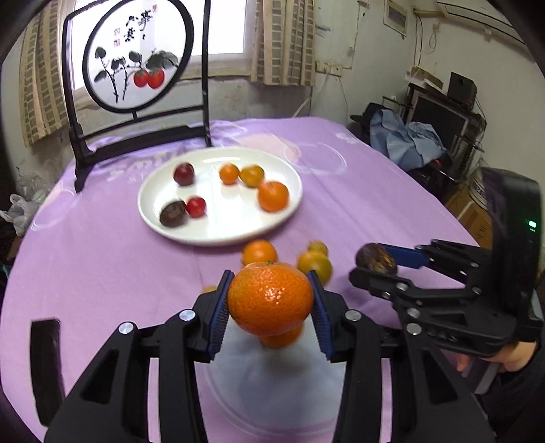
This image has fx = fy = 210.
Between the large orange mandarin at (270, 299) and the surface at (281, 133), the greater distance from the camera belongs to the surface at (281, 133).
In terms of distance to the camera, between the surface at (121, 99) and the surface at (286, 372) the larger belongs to the surface at (121, 99).
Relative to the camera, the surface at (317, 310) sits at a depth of 88 mm.
